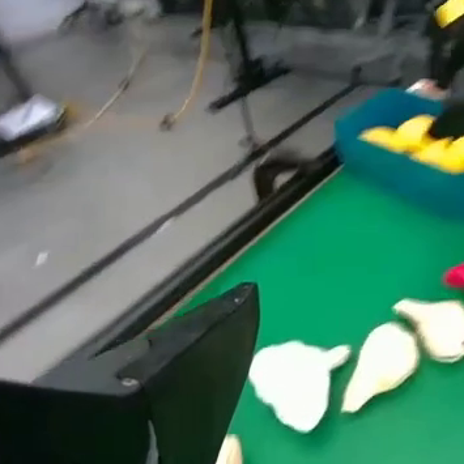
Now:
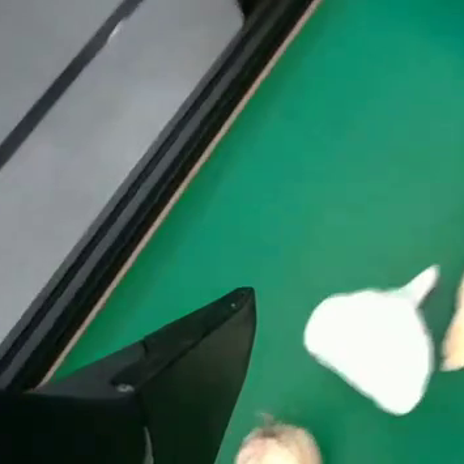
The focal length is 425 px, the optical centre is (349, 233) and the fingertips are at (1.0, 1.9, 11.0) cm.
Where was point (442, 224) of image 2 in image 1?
[358, 321]
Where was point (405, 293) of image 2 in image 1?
[322, 354]
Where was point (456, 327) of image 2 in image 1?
[352, 381]
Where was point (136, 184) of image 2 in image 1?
[157, 291]
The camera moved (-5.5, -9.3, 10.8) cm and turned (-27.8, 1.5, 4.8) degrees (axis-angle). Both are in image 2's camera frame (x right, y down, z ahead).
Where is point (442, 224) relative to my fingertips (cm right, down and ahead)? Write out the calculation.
Match in image 1: (358, 321)
Lens distortion: small
With the camera's turn undone = (358, 321) rotated by (27.8, -1.5, -4.8) degrees = (345, 110)
Parallax in y = 110 − 224 = -114 px
Pixels from centre = 110 − 233 = -123 px
Depth = (focal length × move down − pixels from centre × move ahead) ÷ parallax = (425 × (-9.3) − (-123) × 10.8) ÷ (-114) = (-3952.5 − (-1328.4)) ÷ (-114) = -2624.1 ÷ (-114) = 23.0 cm
Right of the camera = (x − centre x) × depth ÷ focal length = (442 − 349) × 23.0 ÷ 425 = 5.0 cm
Down from the camera = (y − centre y) × depth ÷ focal length = (224 − 233) × 23.0 ÷ 425 = -0.5 cm
Offset = (right, down, depth) − fingertips = (5.0, -0.5, 23.0) − (1.0, 1.9, 11.0) = (4.0, -2.4, 12.0) cm
Is that point where the fingertips would close? no
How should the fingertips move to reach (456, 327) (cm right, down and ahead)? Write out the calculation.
Match in image 1: (352, 381)
Lens distortion: small
With the camera's turn undone = (352, 381) rotated by (27.8, -1.5, -4.8) degrees = (344, 169)
Parallax in y = 169 − 327 = -158 px
Pixels from centre = 169 − 233 = -64 px
Depth = (focal length × move down − pixels from centre × move ahead) ÷ parallax = (425 × (-9.3) − (-64) × 10.8) ÷ (-158) = (-3952.5 − (-691.2)) ÷ (-158) = -3261.3 ÷ (-158) = 20.6 cm
Right of the camera = (x − centre x) × depth ÷ focal length = (456 − 349) × 20.6 ÷ 425 = 5.2 cm
Down from the camera = (y − centre y) × depth ÷ focal length = (327 − 233) × 20.6 ÷ 425 = 4.6 cm
Offset = (right, down, depth) − fingertips = (5.2, 4.6, 20.6) − (1.0, 1.9, 11.0) = (4.2, 2.7, 9.6) cm
Is that point where the fingertips would close? no
